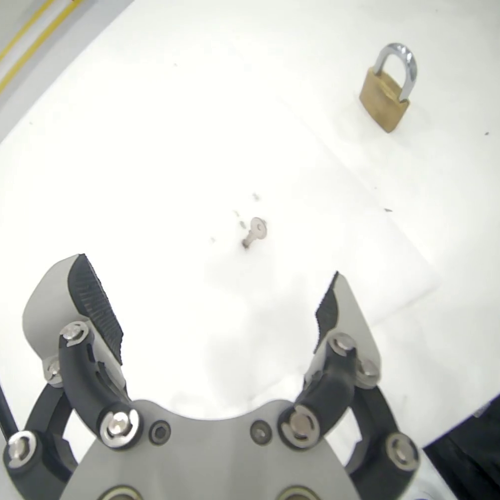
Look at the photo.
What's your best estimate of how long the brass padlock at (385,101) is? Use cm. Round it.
6 cm
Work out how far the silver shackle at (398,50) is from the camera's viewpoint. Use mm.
146 mm
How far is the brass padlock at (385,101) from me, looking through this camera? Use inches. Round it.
7 in
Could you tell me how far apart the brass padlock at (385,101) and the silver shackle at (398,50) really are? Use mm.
39 mm
